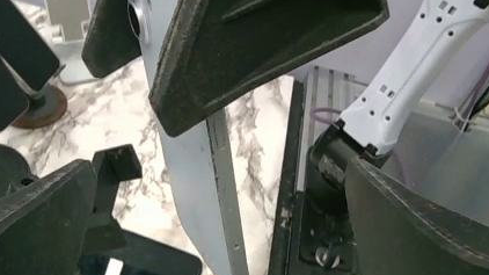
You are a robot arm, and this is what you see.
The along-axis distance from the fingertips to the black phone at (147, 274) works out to 10.4 centimetres.
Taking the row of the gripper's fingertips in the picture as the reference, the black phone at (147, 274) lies below it.
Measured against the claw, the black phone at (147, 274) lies left.
